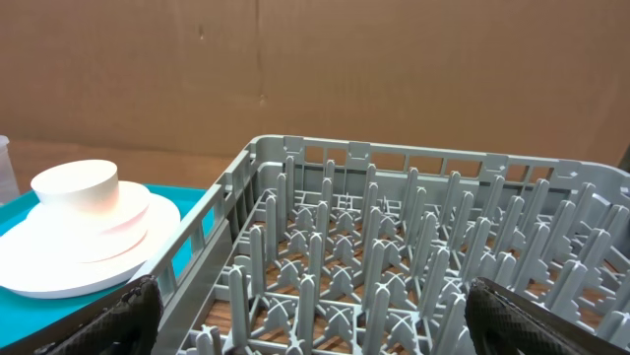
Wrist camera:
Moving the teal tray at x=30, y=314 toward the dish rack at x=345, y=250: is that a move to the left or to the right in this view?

right

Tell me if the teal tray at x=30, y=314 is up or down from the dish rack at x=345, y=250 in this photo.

down

